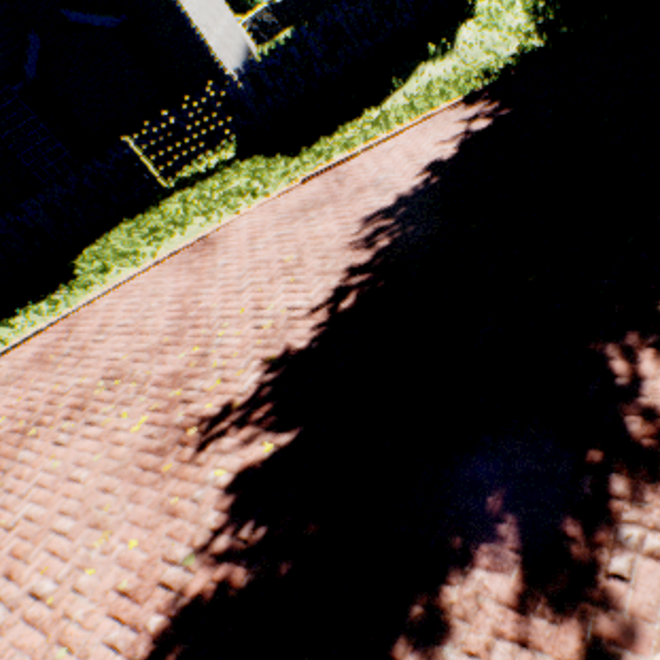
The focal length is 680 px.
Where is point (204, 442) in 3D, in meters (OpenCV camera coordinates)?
(-1.11, 1.05, 6.62)

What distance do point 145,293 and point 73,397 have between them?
2.43 metres

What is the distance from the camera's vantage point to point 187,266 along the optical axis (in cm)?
1124

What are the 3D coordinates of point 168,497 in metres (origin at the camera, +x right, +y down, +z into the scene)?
(-1.34, 1.45, 6.20)

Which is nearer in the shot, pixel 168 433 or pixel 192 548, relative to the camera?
pixel 192 548

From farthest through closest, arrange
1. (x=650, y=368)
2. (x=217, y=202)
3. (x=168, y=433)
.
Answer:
(x=217, y=202) > (x=168, y=433) > (x=650, y=368)

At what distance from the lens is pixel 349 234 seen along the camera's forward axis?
896 centimetres

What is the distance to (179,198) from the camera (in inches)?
582

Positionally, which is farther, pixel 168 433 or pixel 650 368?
pixel 168 433

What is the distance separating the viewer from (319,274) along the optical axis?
837cm

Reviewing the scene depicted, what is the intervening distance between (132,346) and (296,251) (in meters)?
2.51

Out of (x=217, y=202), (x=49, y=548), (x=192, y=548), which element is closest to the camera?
(x=192, y=548)

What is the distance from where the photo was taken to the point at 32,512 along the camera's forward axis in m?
7.37

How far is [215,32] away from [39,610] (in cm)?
1714

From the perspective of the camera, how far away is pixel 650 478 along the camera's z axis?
3722mm

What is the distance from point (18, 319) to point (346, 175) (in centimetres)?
716

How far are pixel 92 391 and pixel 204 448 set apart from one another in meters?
3.16

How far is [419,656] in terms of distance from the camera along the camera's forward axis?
3.64 metres

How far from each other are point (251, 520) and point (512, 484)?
82.4 inches

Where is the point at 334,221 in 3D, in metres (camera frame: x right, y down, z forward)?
(0.12, -1.51, 9.59)

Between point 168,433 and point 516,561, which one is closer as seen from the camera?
point 516,561

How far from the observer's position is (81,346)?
10.8 m

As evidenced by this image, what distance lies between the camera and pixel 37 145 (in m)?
18.4
